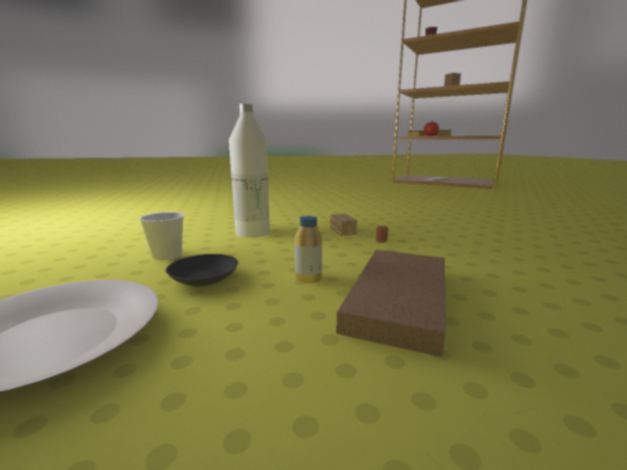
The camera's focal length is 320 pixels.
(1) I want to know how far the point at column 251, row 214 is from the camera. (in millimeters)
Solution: 781 millimeters
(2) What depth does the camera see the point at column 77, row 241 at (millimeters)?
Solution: 766 millimeters
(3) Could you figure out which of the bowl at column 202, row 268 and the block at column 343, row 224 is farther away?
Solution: the block
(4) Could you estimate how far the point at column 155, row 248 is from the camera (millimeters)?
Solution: 634 millimeters
